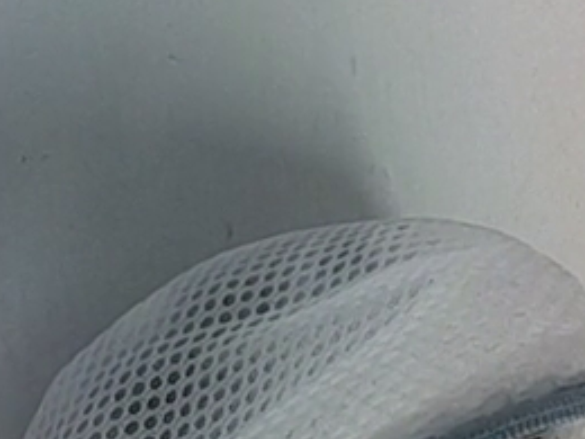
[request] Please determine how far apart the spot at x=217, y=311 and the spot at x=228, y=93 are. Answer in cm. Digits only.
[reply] 7.8
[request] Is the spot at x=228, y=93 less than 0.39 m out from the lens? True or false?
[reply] True.
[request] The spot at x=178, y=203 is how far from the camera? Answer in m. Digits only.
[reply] 0.197
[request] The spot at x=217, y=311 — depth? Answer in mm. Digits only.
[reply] 146
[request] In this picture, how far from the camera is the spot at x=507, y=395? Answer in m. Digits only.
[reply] 0.087
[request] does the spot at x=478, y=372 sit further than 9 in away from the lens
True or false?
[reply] False.
